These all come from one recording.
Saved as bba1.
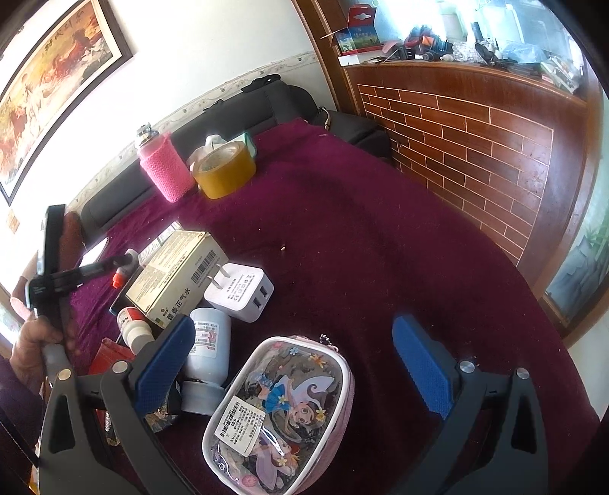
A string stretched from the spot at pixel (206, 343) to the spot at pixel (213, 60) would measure 166 cm.
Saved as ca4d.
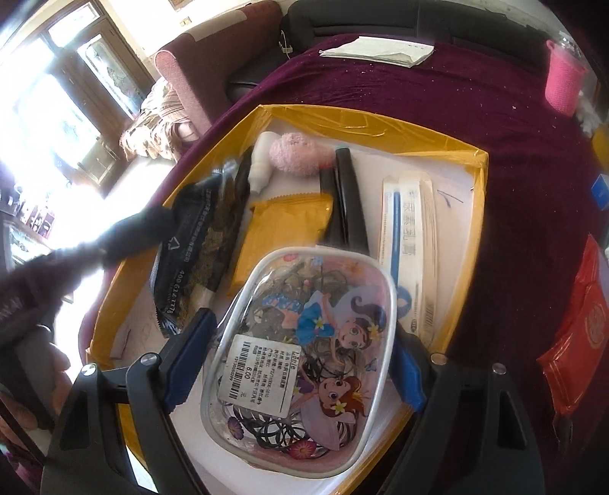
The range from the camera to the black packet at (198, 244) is 15 cm.
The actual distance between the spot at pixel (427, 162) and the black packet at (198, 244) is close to 18 cm.
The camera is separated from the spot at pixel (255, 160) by 19 cm.
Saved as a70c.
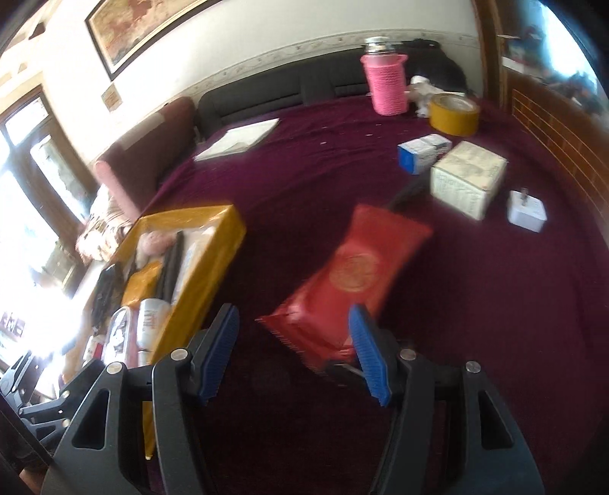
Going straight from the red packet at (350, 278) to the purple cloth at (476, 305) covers 12 cm.
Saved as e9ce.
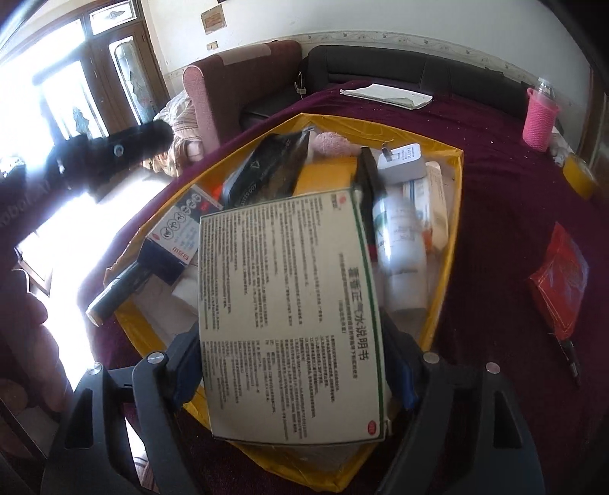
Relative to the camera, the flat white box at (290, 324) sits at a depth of 8 cm.
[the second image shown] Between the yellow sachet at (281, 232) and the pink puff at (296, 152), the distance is 7 cm.
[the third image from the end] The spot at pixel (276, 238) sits 14 cm from the camera.
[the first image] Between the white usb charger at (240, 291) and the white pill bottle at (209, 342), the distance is 4 cm.
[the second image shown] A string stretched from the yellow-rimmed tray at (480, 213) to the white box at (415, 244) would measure 5 cm.
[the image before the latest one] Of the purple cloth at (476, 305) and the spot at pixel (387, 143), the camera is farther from the spot at pixel (387, 143).
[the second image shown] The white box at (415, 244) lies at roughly 13 cm from the camera.
